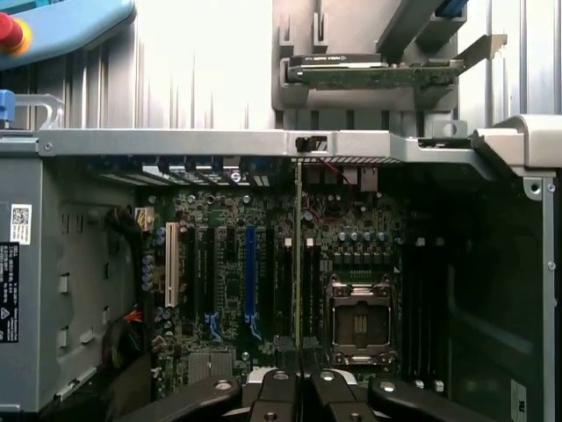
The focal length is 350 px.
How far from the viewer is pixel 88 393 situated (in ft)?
0.818

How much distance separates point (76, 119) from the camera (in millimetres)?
387

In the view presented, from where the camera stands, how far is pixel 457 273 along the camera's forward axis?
0.354 meters

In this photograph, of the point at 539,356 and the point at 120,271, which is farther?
the point at 120,271

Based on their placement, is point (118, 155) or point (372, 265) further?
point (372, 265)

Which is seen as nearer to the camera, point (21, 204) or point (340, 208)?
point (21, 204)

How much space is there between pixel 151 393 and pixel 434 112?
1.428 ft

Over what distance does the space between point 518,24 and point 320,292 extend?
38.3 centimetres

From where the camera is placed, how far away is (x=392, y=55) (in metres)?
0.384

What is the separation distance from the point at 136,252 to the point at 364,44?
335 millimetres

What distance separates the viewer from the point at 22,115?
386 millimetres

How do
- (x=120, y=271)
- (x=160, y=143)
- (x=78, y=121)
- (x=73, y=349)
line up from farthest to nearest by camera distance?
(x=78, y=121) > (x=120, y=271) > (x=73, y=349) > (x=160, y=143)

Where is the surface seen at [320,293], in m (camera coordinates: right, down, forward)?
(0.042, 0.082, 0.366)

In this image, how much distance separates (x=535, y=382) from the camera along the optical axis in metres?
0.239

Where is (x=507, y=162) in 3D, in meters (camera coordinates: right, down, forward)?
(0.148, -0.034, 0.223)

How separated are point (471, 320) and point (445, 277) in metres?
0.054

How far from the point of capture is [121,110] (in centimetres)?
38.7

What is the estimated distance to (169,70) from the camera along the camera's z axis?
388 millimetres

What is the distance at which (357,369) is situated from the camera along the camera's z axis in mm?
365

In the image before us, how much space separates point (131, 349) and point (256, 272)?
14.4 centimetres

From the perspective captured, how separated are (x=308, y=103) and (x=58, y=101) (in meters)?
0.241

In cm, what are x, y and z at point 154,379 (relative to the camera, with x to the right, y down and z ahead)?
(-13.3, 17.3, 36.1)

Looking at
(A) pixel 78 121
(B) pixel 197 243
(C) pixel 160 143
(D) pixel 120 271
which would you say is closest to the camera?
(C) pixel 160 143
